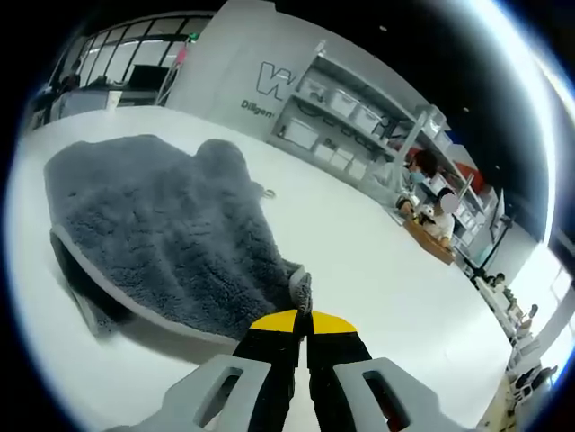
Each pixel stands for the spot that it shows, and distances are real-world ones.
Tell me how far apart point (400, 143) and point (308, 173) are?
2390 millimetres

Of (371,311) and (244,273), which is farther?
(371,311)

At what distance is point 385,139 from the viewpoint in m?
2.181

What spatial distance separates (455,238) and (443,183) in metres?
1.659

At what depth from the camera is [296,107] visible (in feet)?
7.235

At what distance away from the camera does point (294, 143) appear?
212.2 centimetres

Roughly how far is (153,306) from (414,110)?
327.7 centimetres

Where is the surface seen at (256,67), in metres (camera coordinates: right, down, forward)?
(-0.560, -2.110, 1.859)

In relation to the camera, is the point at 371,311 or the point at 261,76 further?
the point at 261,76

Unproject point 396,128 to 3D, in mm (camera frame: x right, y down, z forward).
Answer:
(1505, -1469, 2361)

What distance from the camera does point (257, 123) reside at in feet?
7.529

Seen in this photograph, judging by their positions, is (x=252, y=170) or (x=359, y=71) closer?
(x=252, y=170)

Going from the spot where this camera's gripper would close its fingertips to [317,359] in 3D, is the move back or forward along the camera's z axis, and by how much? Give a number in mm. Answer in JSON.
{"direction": "back", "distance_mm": 67}

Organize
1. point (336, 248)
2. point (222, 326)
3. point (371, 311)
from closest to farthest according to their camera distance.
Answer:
point (222, 326), point (371, 311), point (336, 248)

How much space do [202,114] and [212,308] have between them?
277.2 centimetres

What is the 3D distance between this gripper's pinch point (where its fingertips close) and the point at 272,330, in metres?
0.052

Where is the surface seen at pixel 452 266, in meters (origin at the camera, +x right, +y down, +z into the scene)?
(0.999, 0.275, 0.912)

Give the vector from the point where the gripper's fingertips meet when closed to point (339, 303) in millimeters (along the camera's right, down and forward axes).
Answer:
(40, 43, 92)

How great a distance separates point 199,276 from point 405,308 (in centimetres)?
32.6

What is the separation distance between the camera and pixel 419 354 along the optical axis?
0.187 meters

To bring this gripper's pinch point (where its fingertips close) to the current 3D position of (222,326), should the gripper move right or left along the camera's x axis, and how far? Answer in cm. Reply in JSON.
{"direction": "left", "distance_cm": 6.4}

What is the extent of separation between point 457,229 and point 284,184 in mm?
4300

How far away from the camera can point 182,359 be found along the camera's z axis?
0.088 m

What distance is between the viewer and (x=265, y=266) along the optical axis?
0.145 meters

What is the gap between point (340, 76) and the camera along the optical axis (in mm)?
1812

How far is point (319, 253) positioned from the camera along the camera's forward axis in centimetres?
29.7

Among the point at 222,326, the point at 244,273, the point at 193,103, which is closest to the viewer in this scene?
the point at 222,326
